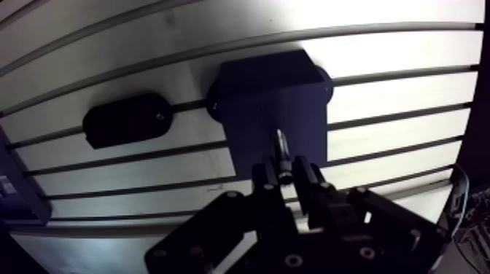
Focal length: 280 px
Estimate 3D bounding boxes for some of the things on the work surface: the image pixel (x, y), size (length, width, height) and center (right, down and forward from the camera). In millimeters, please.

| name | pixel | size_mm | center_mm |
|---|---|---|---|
| black plastic part | [147, 116] | [97, 40, 23] | [-118, -16, 260] |

